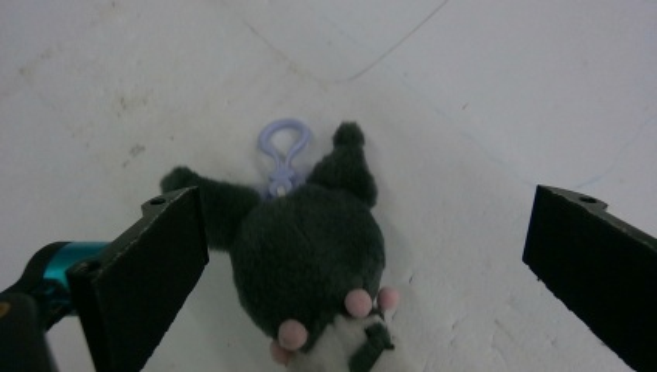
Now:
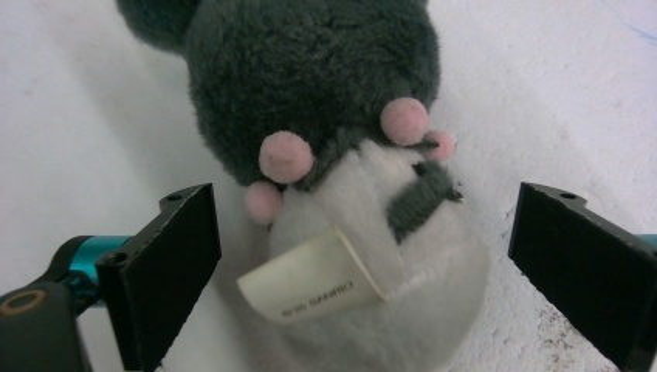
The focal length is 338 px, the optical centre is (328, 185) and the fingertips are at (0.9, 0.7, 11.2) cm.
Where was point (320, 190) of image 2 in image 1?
[312, 353]
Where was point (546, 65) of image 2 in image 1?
[469, 214]
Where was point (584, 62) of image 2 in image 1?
[497, 209]
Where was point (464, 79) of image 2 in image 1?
[413, 228]
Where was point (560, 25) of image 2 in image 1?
[476, 185]
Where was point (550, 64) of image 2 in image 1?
[472, 213]
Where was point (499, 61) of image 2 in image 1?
[436, 214]
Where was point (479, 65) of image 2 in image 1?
[423, 217]
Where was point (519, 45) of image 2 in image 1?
[450, 201]
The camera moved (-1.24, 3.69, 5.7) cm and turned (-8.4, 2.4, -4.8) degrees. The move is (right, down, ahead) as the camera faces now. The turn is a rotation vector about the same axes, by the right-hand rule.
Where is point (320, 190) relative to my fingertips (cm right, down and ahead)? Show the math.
Match in image 1: (312, 353)
Lens distortion: small
Without the rotation = (312, 353) rotated by (8.4, -2.4, 4.8) degrees = (288, 293)
Shift in y = 293 - 190 = 103 px
Pixels from centre = 293 - 185 = 108 px
Depth = (focal length * move down - pixels from centre * move ahead) / shift = (338 * 3.69 - 108 * 5.7) / 103 = (1247.22 - 615.6) / 103 = 631.62 / 103 = 6.1 cm
Right of the camera = (x - centre x) * depth / focal length = (320 - 328) * 6.1 / 338 = -0.1 cm
Down from the camera = (y - centre y) * depth / focal length = (190 - 185) * 6.1 / 338 = 0.1 cm
From the fingertips = (right, down, depth) - fingertips = (-0.1, 0.1, 6.1) - (0.9, 0.7, 11.2) = (-1.0, -0.6, -5.1) cm
If I closed now, would that point be between the fingertips? no
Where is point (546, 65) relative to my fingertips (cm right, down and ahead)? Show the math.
Match in image 1: (469, 214)
Lens distortion: small
Without the rotation = (469, 214) rotated by (8.4, -2.4, 4.8) degrees = (451, 175)
Shift in y = 175 - 65 = 110 px
Pixels from centre = 175 - 185 = -10 px
Depth = (focal length * move down - pixels from centre * move ahead) / shift = (338 * 3.69 - (-10) * 5.7) / 110 = (1247.22 - (-57)) / 110 = 1304.22 / 110 = 11.9 cm
Right of the camera = (x - centre x) * depth / focal length = (546 - 328) * 11.9 / 338 = 7.7 cm
Down from the camera = (y - centre y) * depth / focal length = (65 - 185) * 11.9 / 338 = -4.2 cm
From the fingertips = (right, down, depth) - fingertips = (7.7, -4.2, 11.9) - (0.9, 0.7, 11.2) = (6.8, -4.9, 0.7) cm
If I closed now, would that point be between the fingertips? no
